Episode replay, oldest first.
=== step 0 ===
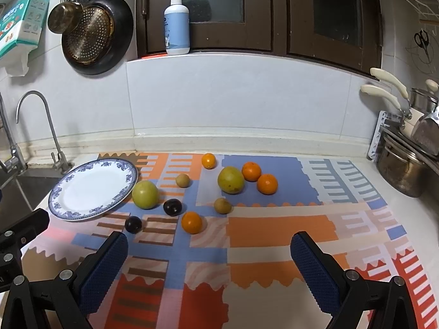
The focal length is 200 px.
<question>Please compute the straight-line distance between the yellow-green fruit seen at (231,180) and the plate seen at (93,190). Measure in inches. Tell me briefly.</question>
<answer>About 11.4 inches apart.</answer>
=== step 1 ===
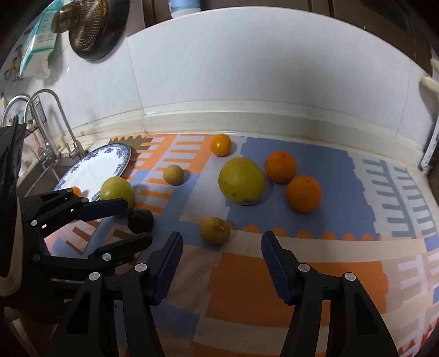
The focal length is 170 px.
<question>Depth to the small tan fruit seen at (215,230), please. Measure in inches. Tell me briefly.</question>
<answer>I'd say 5.6 inches.</answer>
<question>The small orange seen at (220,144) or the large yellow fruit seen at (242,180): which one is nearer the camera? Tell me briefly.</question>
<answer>The large yellow fruit sits closer.</answer>
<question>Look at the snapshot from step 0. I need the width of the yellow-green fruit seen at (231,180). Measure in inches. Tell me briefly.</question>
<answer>Close to 2.0 inches.</answer>
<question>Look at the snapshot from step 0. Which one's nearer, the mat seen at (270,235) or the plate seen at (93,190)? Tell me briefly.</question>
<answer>That would be the mat.</answer>
